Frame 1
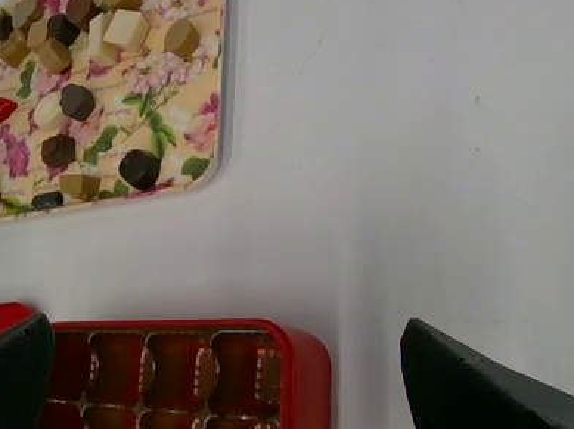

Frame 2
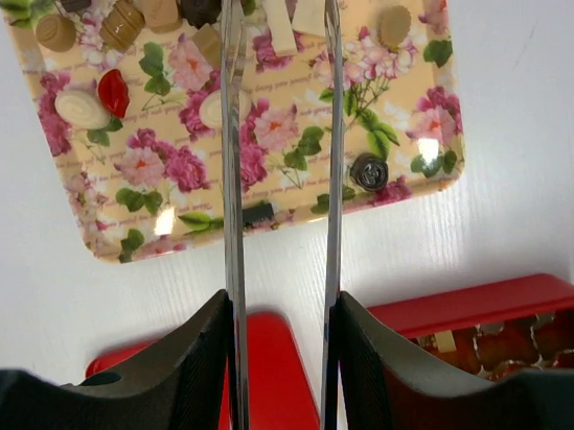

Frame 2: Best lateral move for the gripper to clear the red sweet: right.
